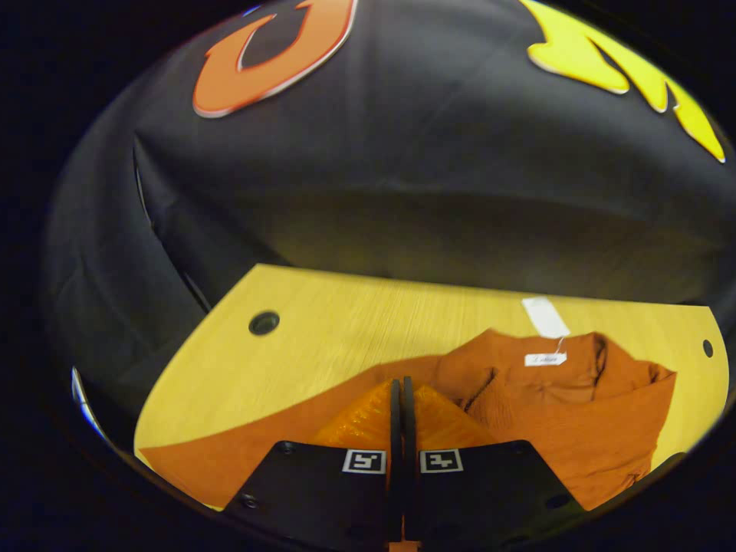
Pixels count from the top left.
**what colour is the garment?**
the garment is a rusty orange.

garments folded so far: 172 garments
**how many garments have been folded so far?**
172 garments have been folded so far.

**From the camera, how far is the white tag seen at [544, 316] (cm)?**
28.0 cm

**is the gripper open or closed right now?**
the gripper looks closed.

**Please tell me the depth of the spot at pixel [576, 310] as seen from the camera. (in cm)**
27.2 cm

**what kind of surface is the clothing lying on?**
it's lying on a light wood-look tabletop.

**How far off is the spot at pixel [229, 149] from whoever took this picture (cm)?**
26.1 cm

